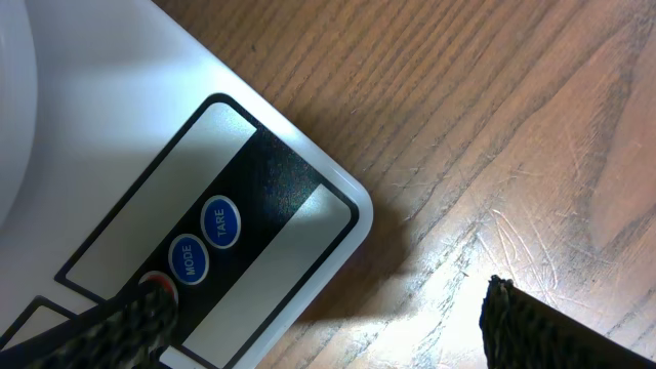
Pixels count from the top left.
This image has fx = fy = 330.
Q: The spot at <589, 343> — depth in mm?
A: 62 mm
Q: The spot at <390, 302> — depth in mm?
A: 124 mm
Q: The spot at <242, 164> — depth in mm?
A: 93 mm
Q: The spot at <129, 79> — depth in mm?
A: 85 mm
Q: The spot at <642, 74> — depth in mm?
A: 128 mm
